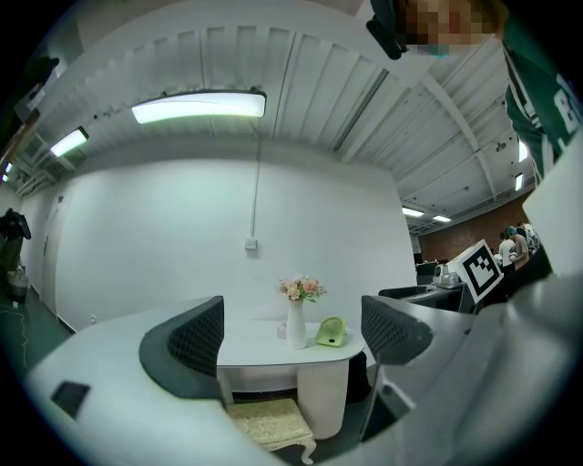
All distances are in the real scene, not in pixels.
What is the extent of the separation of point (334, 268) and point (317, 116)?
1.518 m

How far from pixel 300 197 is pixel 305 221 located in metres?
0.237

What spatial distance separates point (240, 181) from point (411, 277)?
7.095 feet

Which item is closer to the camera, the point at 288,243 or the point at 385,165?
the point at 288,243

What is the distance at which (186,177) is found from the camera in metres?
1.058

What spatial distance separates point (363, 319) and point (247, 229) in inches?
41.96

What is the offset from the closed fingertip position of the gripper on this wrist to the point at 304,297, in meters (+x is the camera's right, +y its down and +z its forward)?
(0.040, 0.229, 0.442)

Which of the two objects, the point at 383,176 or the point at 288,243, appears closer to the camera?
the point at 288,243

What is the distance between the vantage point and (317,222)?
121.5cm

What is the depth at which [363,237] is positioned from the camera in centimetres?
129.0

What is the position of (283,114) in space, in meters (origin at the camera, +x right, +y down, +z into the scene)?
(-0.099, -1.188, 1.142)

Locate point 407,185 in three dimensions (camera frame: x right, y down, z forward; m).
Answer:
(2.200, -0.890, 2.132)

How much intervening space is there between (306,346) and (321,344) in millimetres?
70

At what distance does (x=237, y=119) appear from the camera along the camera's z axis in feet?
3.728

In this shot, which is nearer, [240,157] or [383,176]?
[240,157]

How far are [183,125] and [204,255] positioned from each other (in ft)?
4.813

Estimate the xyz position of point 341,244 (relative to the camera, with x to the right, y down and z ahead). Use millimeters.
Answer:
(432, 120, 1205)

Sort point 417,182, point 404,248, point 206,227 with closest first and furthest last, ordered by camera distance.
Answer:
1. point 206,227
2. point 404,248
3. point 417,182

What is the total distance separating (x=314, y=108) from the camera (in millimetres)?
1087

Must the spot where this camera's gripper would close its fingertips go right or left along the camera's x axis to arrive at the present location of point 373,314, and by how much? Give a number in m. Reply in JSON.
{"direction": "right", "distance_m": 0.041}

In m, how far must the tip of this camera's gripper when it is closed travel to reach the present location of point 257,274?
0.952

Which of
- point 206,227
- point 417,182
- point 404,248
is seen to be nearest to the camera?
point 206,227

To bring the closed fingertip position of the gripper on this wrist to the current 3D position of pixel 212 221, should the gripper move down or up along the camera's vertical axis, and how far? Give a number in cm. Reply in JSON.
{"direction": "up", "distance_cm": 13.1}

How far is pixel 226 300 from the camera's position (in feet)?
2.871

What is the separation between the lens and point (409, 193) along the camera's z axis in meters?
2.388

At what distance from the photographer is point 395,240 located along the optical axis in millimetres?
1395

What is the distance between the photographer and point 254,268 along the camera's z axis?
0.989 metres
